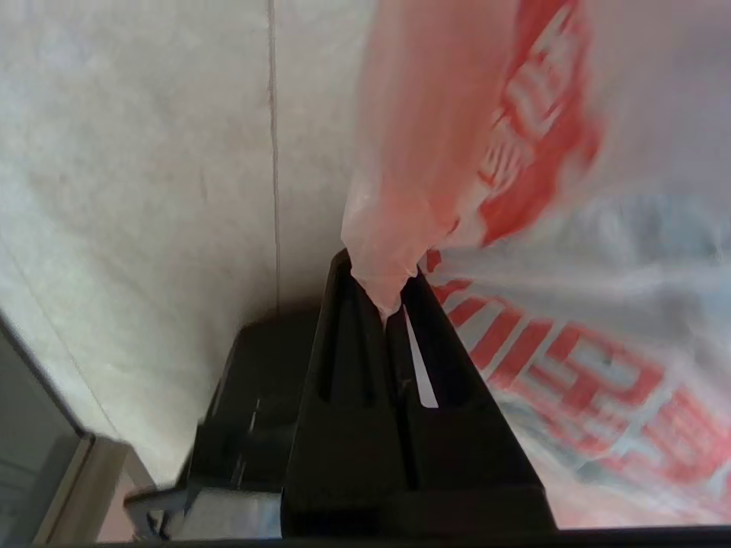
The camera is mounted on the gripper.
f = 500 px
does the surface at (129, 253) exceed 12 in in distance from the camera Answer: yes
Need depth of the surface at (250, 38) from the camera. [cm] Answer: 35.1 cm
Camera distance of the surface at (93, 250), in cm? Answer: 51.1 cm
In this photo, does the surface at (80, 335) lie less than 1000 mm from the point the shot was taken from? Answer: yes
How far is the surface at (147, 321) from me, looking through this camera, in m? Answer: 0.590 m
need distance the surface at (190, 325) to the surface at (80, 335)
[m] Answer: 0.165 m
